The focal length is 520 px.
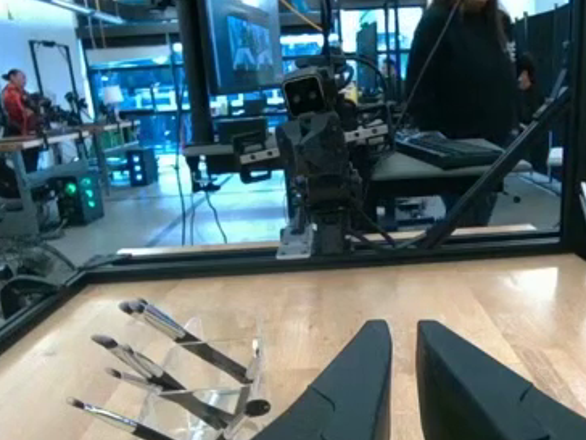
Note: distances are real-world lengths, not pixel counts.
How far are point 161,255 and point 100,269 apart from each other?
0.313 ft

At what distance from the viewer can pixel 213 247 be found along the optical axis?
0.879 metres

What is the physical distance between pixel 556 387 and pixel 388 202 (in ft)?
2.623

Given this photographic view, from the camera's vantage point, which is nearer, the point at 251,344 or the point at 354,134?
the point at 251,344

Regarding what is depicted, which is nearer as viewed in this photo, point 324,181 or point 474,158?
point 324,181

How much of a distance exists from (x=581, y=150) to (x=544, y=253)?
156 mm

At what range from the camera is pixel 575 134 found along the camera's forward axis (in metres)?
0.693

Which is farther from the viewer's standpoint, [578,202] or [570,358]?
[578,202]

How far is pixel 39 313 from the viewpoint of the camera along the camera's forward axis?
68.2 cm

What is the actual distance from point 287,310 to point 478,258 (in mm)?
305

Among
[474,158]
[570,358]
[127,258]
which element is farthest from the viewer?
[474,158]

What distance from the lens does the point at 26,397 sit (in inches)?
19.69

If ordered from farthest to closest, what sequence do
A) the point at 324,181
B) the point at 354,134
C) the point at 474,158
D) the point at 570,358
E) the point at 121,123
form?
1. the point at 121,123
2. the point at 474,158
3. the point at 324,181
4. the point at 354,134
5. the point at 570,358

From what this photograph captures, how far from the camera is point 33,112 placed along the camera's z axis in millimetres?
4814

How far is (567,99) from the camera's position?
0.690m

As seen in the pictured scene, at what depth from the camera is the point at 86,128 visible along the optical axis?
494.7 centimetres

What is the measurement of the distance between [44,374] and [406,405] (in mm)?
363

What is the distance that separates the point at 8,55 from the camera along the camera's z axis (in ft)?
16.291

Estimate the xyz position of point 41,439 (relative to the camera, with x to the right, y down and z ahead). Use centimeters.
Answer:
(-20.1, 17.6, 43.1)

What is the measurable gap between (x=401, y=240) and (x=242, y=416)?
489 mm

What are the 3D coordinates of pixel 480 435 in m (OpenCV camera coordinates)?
(0.024, 0.028, 0.064)

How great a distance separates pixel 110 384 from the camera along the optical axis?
507 mm

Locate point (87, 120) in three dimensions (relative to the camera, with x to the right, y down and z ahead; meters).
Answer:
(-1.885, -0.920, 5.105)
